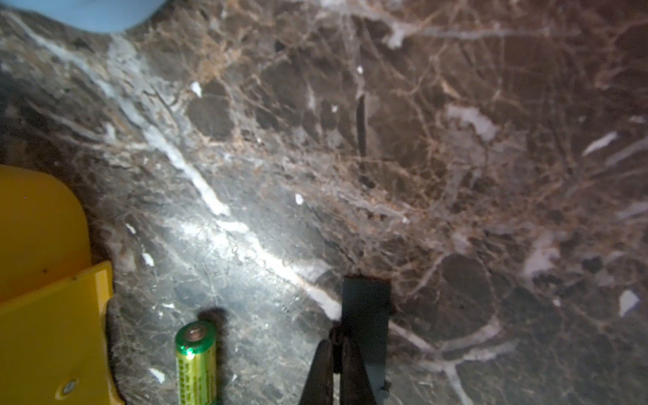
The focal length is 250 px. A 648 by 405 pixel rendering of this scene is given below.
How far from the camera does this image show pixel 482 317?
3.38 inches

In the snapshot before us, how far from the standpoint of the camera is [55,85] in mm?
92

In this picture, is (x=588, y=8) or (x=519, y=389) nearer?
(x=588, y=8)

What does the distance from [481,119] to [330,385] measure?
0.083 meters

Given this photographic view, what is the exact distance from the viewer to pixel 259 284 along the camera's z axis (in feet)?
0.321

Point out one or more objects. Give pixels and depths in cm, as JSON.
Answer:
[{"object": "dark flat cover", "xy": [367, 302], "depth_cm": 9.0}, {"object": "loose green battery", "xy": [196, 373], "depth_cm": 9.8}]

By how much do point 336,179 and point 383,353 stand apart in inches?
2.49

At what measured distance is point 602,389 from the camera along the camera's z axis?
85 mm

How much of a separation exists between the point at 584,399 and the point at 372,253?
92 millimetres

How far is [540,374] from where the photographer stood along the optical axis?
0.087 meters

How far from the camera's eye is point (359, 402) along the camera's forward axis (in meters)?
0.064

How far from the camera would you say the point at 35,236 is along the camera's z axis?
0.289 ft

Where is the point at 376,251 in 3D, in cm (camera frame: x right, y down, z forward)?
(1.8, 1.6, 8.7)

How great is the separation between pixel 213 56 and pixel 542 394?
158 mm

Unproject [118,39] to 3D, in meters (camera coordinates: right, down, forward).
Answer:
(-0.066, -0.049, 0.085)

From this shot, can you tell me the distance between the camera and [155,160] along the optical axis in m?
0.093

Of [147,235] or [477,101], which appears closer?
[477,101]
